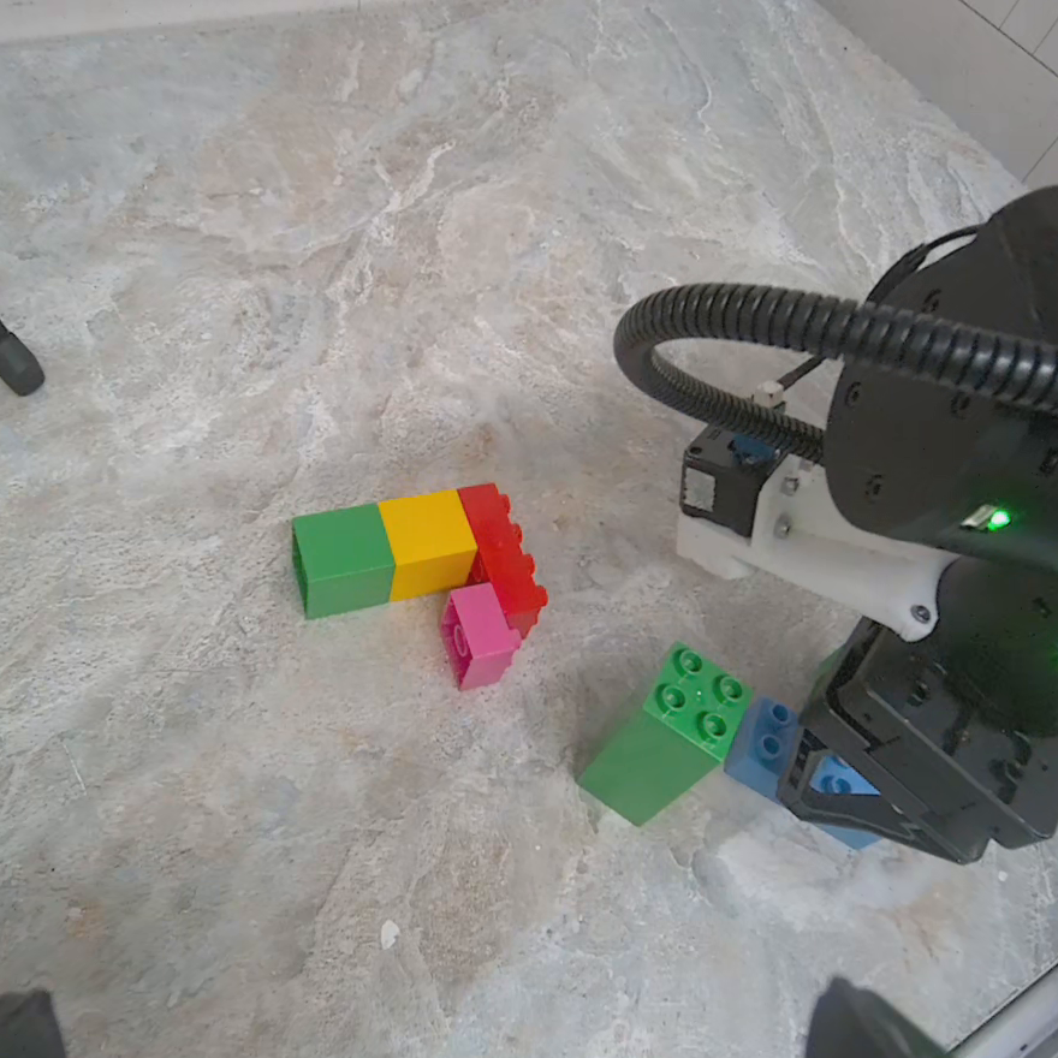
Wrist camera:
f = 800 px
Q1. Swinging the camera left or right: which one points it more at the green brick located at (x=345, y=564)?
a: right b: left
A1. b

Q2. Suppose the green brick located at (x=345, y=564) gets nudged to the right in the picture; would it end up more centred?
a: no b: yes
A2. b

